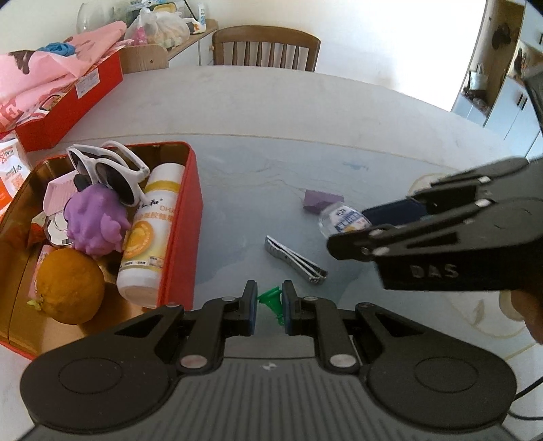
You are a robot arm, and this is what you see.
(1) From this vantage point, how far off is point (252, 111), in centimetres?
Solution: Around 35.7 centimetres.
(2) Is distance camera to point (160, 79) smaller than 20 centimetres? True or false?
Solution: False.
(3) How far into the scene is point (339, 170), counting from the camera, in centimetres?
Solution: Around 28.4 centimetres.
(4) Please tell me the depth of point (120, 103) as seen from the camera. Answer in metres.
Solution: Around 0.379 metres.
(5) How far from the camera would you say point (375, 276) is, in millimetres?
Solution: Around 201 millimetres.
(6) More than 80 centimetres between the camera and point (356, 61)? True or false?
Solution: True.
